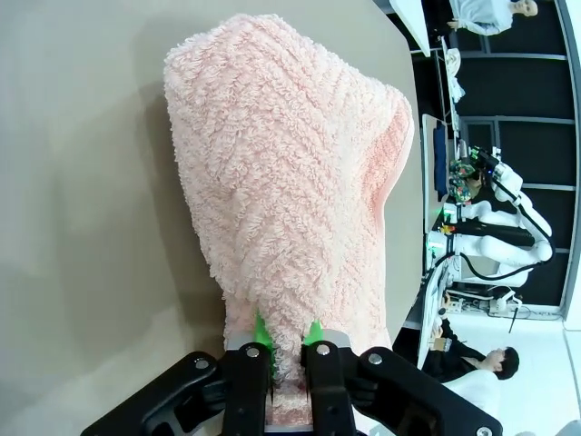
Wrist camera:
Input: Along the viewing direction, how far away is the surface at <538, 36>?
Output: 288.1 centimeters
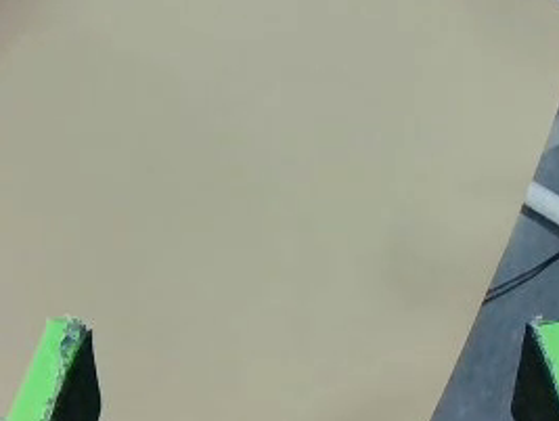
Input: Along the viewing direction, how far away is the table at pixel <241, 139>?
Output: 62.7 centimeters
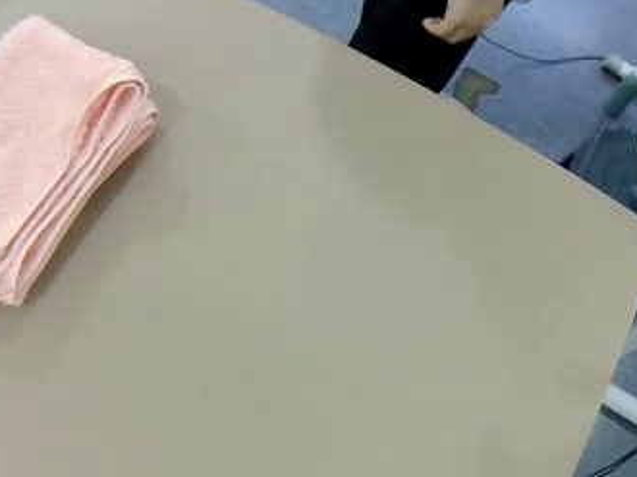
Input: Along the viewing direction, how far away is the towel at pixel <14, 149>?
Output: 60.5 centimeters
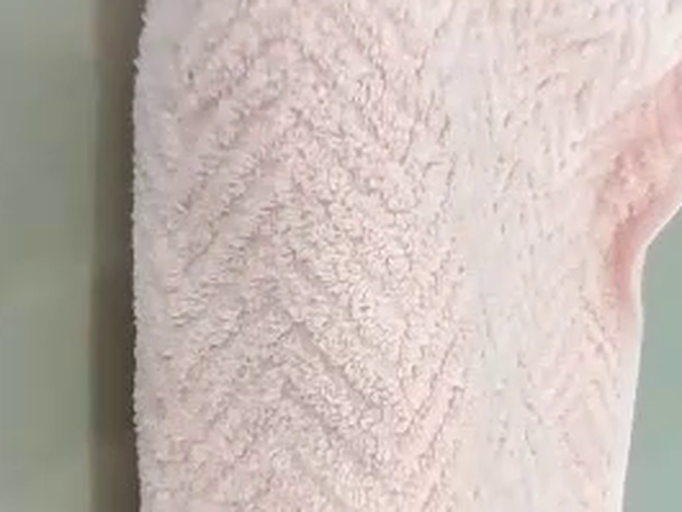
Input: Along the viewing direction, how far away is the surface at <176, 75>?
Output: 17.6 centimeters
